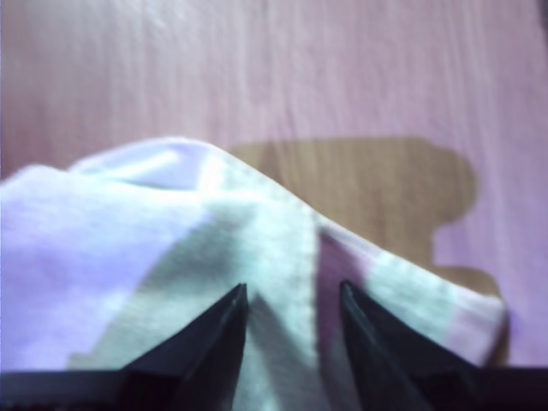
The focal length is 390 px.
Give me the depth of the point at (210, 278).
about 14.1 cm
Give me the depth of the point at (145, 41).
about 18.3 cm
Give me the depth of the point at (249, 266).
about 13.8 cm
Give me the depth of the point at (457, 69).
about 13.2 cm
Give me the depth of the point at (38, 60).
about 21.1 cm
